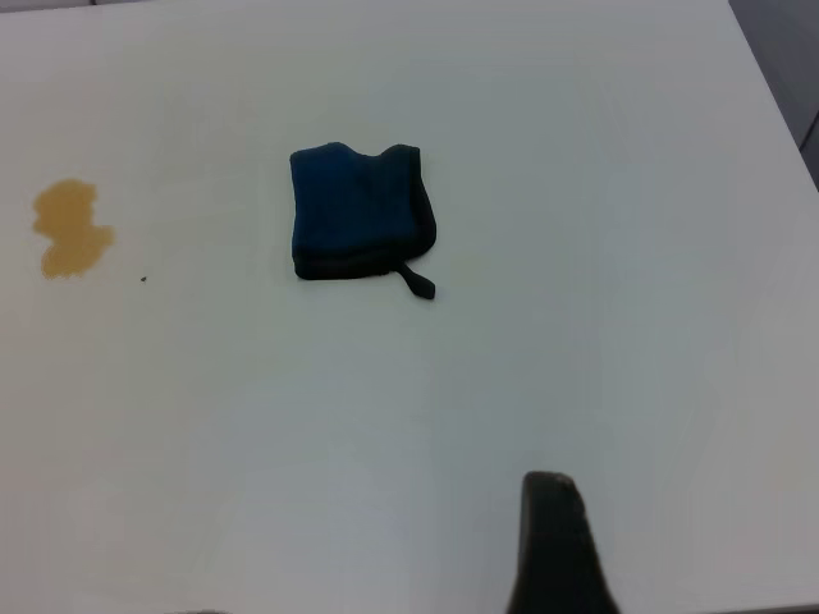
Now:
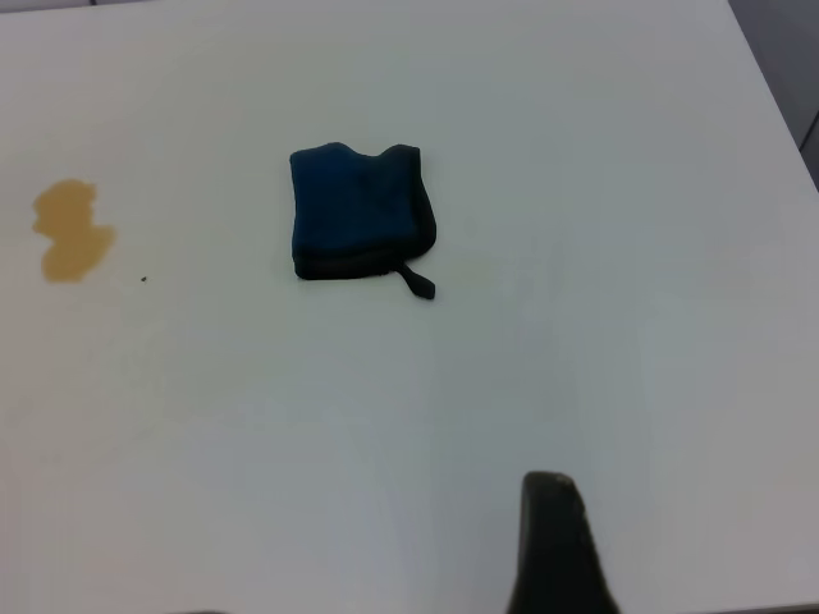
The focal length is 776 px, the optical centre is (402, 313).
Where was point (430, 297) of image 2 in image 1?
[430, 297]
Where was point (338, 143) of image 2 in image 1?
[338, 143]
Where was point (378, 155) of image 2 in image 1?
[378, 155]
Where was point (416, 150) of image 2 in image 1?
[416, 150]
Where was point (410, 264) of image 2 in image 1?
[410, 264]
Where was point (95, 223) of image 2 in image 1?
[95, 223]
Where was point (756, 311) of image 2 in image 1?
[757, 312]
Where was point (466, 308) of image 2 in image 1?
[466, 309]
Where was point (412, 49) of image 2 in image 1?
[413, 49]
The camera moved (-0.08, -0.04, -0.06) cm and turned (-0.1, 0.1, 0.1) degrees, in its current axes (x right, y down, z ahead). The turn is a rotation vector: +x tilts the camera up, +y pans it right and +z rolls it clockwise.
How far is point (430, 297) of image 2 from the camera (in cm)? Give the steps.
Match in image 1: (430, 297)
Lens distortion: small
Without the rotation = (430, 297) rotated by (0.1, -0.1, -0.1) degrees = (429, 296)
Parallax in x = 429 − 430 = -1 px, too small to triangulate
Estimated depth ≈ 57.0 cm
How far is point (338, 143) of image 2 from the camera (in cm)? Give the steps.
Match in image 1: (338, 143)
Lens distortion: small
Without the rotation = (338, 143) rotated by (0.1, -0.1, -0.1) degrees = (336, 142)
Parallax in x = 336 − 338 = -2 px, too small to triangulate
Estimated depth ≈ 63.7 cm
